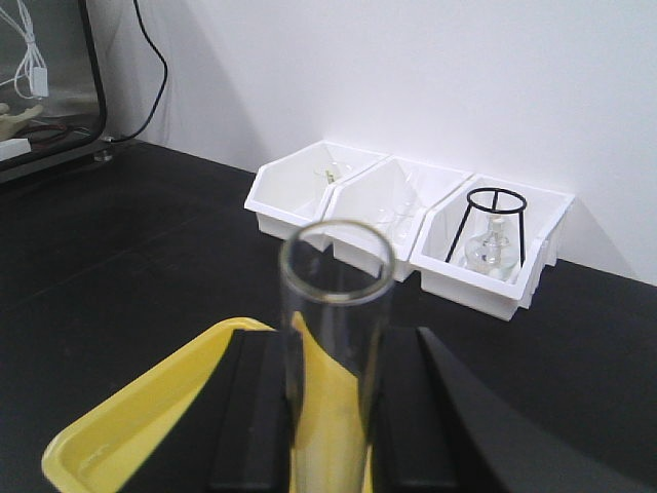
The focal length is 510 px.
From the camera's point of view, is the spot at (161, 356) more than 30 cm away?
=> Yes.
